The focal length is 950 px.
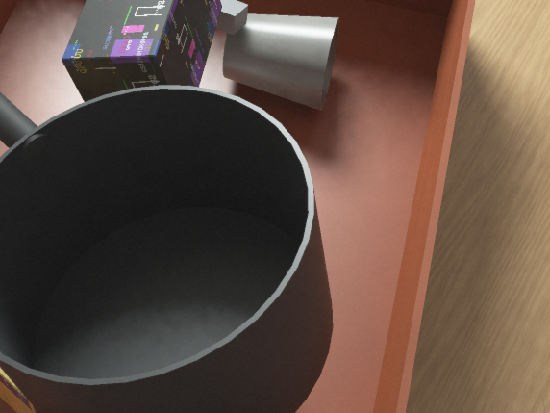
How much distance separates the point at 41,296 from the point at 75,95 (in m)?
0.258

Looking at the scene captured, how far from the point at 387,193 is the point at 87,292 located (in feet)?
0.913

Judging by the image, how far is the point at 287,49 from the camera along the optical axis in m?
0.777

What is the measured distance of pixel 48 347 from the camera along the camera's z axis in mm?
603

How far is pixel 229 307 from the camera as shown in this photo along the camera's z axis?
0.599 metres

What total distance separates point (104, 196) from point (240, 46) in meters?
0.219

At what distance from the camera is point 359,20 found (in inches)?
35.14

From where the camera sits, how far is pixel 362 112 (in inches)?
32.78

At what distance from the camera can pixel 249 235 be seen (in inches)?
24.91

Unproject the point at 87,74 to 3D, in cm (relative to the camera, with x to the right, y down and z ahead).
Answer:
(-12.4, -8.7, 63.1)

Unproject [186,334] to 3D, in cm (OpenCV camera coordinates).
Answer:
(-5.5, 8.0, 59.2)

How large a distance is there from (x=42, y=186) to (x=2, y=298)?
73mm

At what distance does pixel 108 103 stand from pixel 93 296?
0.426 feet

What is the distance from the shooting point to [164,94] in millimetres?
575

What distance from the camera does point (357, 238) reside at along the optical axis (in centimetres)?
76.2

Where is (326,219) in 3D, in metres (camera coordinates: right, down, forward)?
(0.042, 0.011, 0.769)

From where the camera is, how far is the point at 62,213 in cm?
61.3
